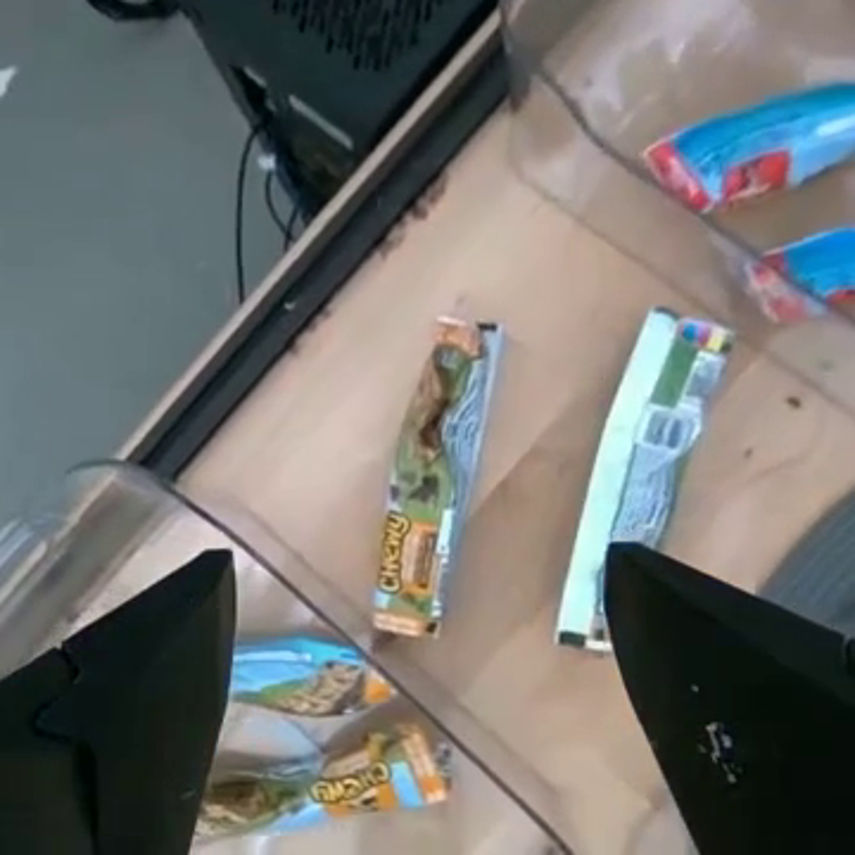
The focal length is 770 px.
[request] State the distance between the gripper fingertips and the silvery bar located at (635, 476). Report lengths in centimetres.
[reply] around 23.4 cm
